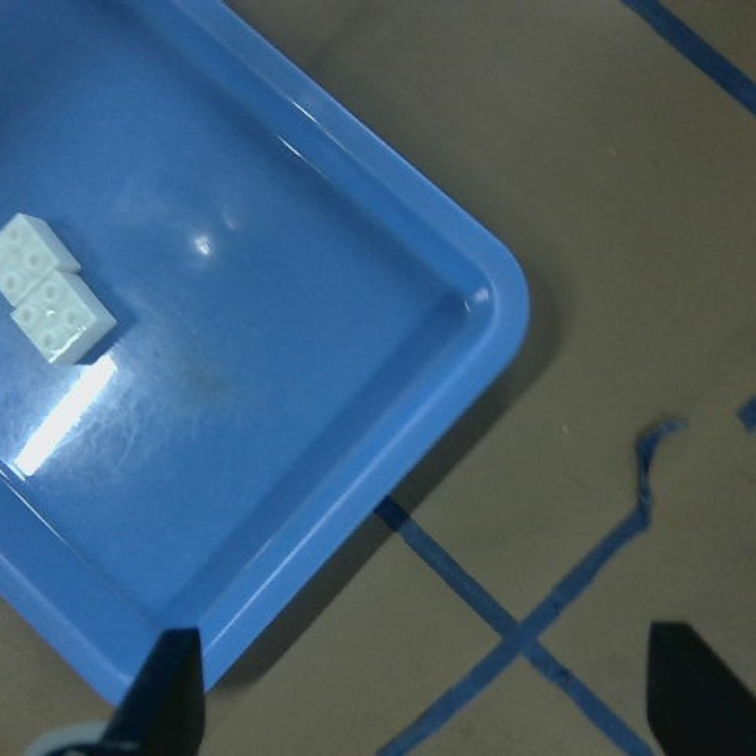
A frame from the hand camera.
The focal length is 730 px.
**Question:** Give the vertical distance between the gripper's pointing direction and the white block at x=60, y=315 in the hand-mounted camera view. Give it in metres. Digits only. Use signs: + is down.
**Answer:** -0.07

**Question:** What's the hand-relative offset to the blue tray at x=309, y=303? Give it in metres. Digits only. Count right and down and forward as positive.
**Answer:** (-0.04, -0.07, 0.19)

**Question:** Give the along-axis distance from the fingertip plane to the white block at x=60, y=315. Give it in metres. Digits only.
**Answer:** 0.19

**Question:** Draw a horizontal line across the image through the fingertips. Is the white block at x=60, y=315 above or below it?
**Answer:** above

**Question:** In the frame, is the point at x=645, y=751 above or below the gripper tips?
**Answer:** below

